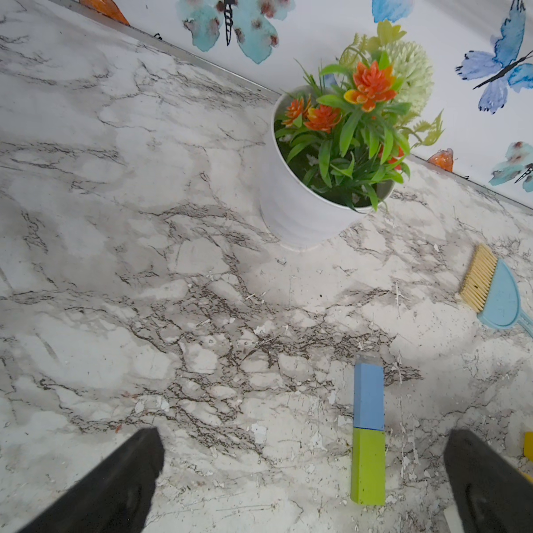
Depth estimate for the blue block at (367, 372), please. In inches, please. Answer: 12.7 in.
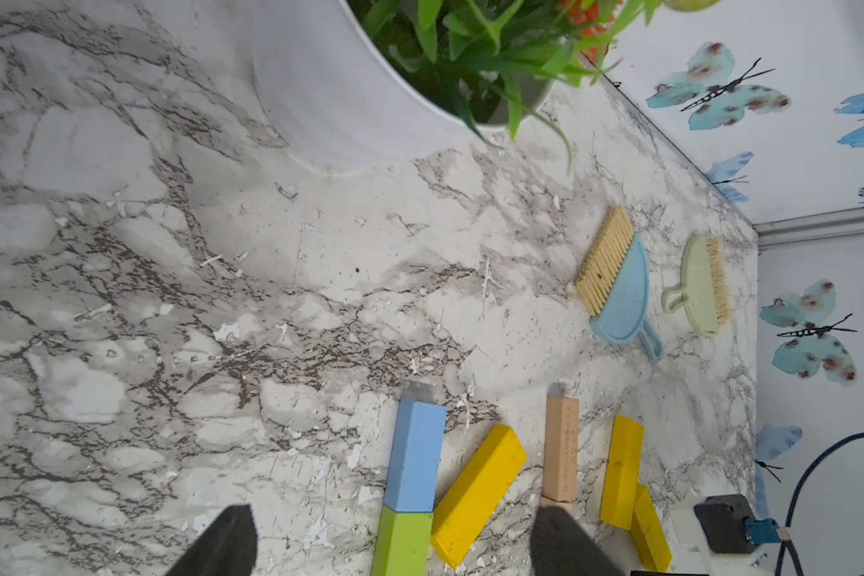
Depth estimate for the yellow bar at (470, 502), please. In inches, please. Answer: 11.0 in.
